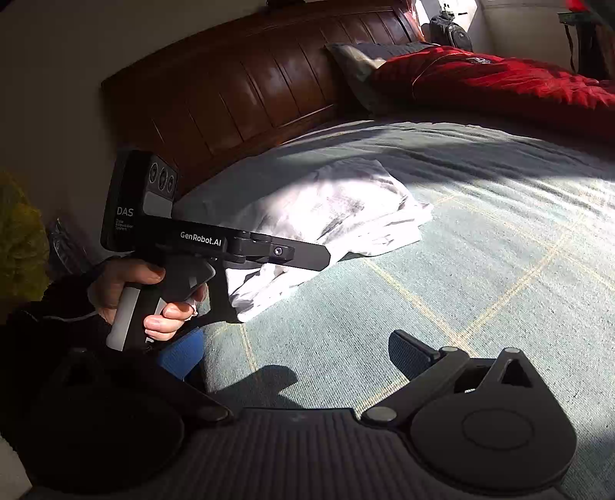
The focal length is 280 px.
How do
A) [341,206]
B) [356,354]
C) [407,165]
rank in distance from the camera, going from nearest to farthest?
[356,354], [341,206], [407,165]

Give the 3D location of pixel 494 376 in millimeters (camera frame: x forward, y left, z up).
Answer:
(66, -58, -33)

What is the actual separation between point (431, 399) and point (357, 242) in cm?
27.1

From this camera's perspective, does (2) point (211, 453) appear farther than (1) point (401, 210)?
No

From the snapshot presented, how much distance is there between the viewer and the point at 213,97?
0.86 meters

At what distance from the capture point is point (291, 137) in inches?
40.27

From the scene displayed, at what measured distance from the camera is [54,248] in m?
0.72

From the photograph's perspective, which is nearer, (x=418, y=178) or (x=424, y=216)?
(x=424, y=216)

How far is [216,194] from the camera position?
2.434ft

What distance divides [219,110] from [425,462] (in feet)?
3.50

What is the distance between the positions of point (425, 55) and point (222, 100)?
76.0cm

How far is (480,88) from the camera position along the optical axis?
0.53 m

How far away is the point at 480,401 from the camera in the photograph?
56 millimetres

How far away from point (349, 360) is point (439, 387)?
172 millimetres

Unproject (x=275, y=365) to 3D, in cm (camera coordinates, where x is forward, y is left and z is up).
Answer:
(25.7, 2.1, -9.4)

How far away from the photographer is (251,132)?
958 mm

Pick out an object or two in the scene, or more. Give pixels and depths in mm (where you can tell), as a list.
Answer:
- wooden headboard (250, 89): 895 mm
- pillow (358, 65): 892 mm
- yellow bag (19, 239)

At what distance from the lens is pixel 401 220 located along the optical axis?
337 mm
